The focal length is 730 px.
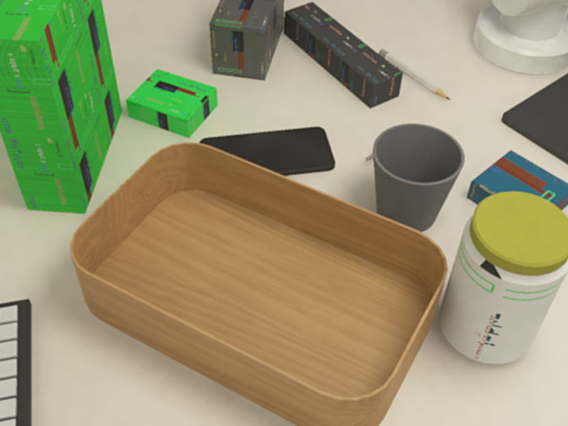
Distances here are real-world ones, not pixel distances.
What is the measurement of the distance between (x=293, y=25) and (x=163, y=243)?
1.264ft

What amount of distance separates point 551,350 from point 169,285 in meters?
0.356

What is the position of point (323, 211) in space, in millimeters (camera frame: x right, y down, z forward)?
(38, -1, 703)

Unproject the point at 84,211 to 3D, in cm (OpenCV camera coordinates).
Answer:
(-20.7, -0.1, 75.4)

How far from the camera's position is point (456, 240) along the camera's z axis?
742 mm

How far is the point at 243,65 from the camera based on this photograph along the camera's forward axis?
907 millimetres

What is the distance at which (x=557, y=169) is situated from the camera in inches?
32.14

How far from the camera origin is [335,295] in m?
0.688

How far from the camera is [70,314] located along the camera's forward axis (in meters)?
0.671

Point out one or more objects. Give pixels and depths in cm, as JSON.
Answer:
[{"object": "box", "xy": [50, 95], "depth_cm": 64.3}, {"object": "bin", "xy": [262, 284], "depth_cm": 69.5}, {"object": "pencil", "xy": [412, 73], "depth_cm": 92.0}]

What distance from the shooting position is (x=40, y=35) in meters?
0.607

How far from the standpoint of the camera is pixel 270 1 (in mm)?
905

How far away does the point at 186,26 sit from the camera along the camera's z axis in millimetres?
1000

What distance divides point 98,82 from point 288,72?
263 mm

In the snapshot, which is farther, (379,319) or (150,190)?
(150,190)

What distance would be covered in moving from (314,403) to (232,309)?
0.147m
